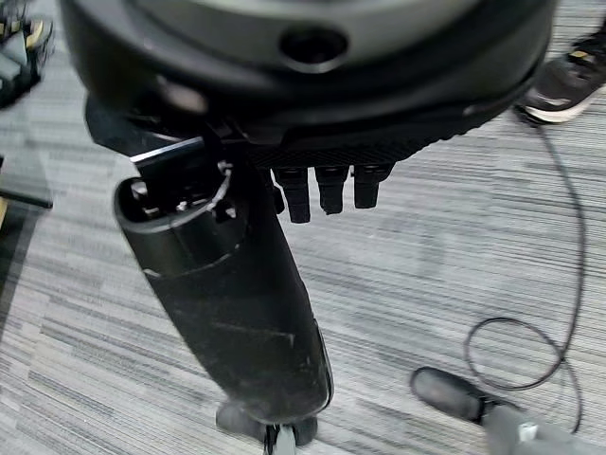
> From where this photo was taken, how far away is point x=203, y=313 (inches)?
2.9
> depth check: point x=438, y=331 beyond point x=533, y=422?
yes
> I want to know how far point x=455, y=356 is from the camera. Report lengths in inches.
21.2
